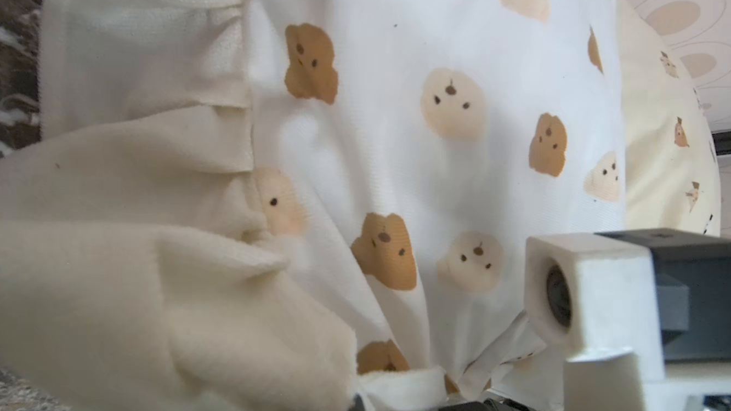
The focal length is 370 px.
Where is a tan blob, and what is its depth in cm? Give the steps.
Position in the image: (381, 250)
Opposite edges: (383, 216), (383, 285)
Apparent size = 285 − 216 = 69 px
Physical size ≈ 2.7 cm
Distance = focal length × physical size / apparent size = 370 × 2.7 / 69 = 14.5 cm
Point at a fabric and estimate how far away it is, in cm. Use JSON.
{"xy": [670, 158], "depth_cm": 36.7}
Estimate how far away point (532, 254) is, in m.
0.12
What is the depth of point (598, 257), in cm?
9.8
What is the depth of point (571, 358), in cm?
10.3
